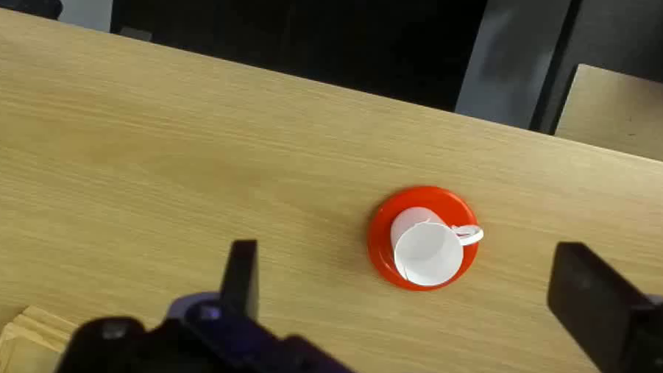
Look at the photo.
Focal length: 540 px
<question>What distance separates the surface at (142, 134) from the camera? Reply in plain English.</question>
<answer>Roughly 648 mm from the viewpoint.</answer>
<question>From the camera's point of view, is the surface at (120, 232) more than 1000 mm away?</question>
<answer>nope</answer>
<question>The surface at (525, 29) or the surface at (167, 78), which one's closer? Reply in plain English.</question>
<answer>It's the surface at (167, 78).</answer>
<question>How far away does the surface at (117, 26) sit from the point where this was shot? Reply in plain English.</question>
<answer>Around 1337 mm.</answer>
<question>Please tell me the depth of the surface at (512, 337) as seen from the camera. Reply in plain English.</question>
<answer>Looks like 713 mm.</answer>
